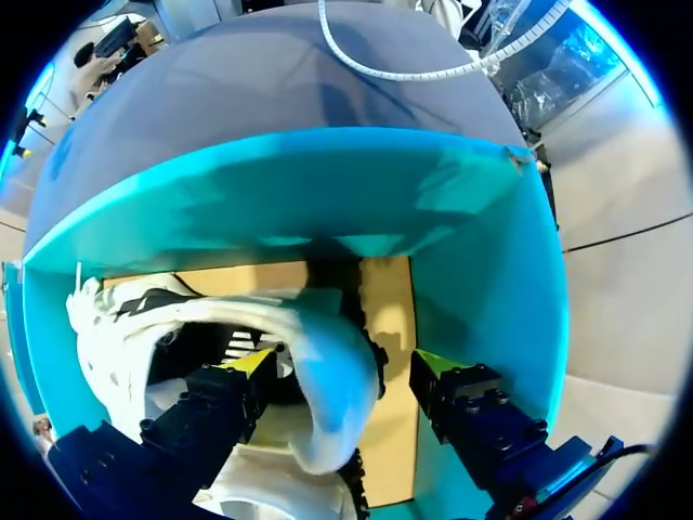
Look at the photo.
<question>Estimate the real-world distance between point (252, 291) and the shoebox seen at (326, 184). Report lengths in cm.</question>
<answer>Best guess: 13.6 centimeters.</answer>
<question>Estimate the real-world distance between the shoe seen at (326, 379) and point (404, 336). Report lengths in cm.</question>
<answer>Best guess: 13.2 centimeters.</answer>
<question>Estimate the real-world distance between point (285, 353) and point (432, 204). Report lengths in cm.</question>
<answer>Best guess: 11.3 centimeters.</answer>
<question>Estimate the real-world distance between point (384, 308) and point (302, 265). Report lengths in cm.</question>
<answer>Best guess: 7.4 centimeters.</answer>
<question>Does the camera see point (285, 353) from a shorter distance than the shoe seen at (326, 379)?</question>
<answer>No.</answer>
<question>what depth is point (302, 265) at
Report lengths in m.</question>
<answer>Depth: 0.180 meters.</answer>
